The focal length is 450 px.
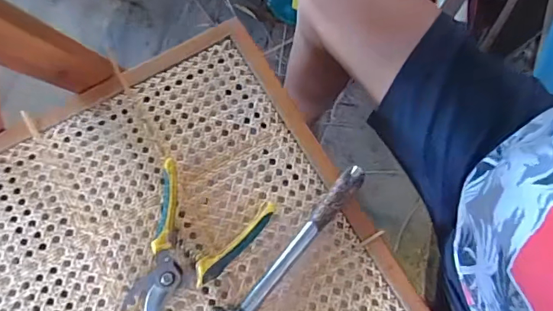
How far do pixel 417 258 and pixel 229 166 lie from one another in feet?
1.921

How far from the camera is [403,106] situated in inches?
22.16

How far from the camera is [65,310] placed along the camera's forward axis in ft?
1.585

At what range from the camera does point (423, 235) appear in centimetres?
97.2

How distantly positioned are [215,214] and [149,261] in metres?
0.090

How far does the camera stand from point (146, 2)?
3.788 feet

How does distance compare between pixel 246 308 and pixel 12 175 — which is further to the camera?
pixel 12 175

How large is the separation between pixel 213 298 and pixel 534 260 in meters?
0.322

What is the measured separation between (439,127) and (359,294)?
0.736ft

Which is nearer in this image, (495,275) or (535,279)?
(535,279)

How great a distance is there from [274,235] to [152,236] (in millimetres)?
139

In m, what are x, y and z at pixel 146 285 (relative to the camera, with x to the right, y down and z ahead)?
(-0.143, 0.143, 0.491)

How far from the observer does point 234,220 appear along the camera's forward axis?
52.3 centimetres

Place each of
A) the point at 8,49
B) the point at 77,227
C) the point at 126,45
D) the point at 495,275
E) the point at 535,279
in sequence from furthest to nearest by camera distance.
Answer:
the point at 126,45 → the point at 77,227 → the point at 8,49 → the point at 495,275 → the point at 535,279

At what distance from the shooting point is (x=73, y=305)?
485 millimetres

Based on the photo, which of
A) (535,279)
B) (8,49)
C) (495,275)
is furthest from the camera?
(8,49)

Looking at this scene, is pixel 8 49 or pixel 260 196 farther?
pixel 260 196

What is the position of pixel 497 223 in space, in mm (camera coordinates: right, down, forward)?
(173, 53, 356)

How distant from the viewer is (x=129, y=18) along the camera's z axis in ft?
3.751

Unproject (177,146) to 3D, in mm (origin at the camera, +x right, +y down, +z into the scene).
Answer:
(-121, -11, 547)

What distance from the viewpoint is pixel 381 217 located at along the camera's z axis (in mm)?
949

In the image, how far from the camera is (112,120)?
0.555 meters

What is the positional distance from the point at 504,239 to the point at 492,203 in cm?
4.2
